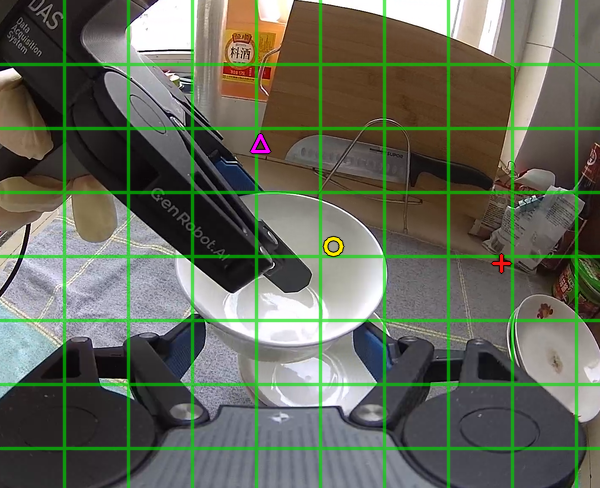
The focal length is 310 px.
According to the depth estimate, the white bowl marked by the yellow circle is 174 millimetres from the camera.
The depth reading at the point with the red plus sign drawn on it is 426 millimetres.
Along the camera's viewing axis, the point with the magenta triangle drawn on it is 436 millimetres out.
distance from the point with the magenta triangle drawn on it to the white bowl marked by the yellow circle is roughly 309 millimetres
